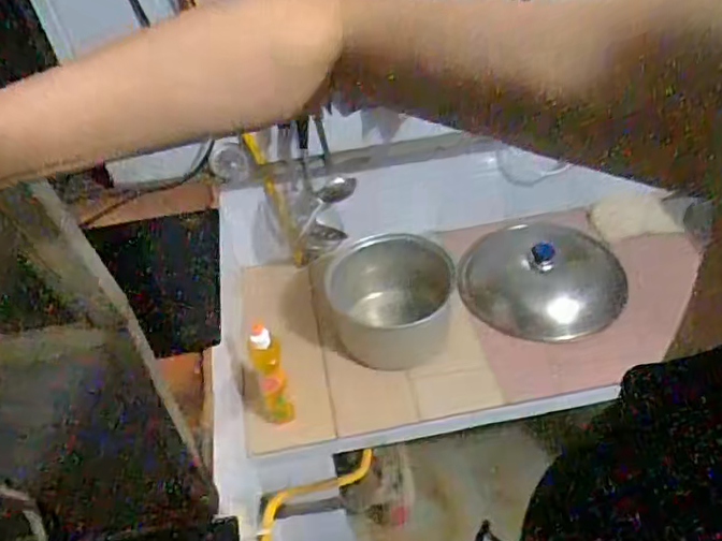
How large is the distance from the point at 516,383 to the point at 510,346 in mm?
76

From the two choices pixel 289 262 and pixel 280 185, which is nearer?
pixel 280 185

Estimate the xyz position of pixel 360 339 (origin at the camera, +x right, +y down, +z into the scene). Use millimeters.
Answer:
(-1, 130, 1203)

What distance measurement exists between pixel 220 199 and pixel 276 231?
0.490 feet

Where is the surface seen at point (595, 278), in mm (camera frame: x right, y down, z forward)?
(442, 15, 1206)

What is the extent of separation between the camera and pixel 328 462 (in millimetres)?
1137

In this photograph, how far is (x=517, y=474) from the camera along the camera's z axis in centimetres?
167.1

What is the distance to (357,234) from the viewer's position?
4.189ft

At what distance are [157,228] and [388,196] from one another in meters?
0.477

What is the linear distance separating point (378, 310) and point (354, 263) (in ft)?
0.341

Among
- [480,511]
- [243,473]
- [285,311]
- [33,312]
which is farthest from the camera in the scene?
[480,511]

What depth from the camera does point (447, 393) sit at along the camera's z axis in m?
1.127

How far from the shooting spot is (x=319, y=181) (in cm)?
117.3

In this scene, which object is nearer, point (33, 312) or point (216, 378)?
point (33, 312)

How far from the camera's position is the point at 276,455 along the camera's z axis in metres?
1.107

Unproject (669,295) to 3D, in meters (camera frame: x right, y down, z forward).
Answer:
(0.560, 0.046, 1.161)

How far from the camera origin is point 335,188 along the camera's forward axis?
1189mm

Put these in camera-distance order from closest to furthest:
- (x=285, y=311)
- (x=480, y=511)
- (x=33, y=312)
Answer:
1. (x=33, y=312)
2. (x=285, y=311)
3. (x=480, y=511)

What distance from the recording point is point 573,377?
112.8 cm

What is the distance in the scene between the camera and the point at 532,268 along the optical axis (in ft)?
4.027

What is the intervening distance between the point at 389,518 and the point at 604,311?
30.63 inches

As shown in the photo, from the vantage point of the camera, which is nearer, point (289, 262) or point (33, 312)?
point (33, 312)

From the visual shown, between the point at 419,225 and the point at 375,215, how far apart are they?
4.22 inches
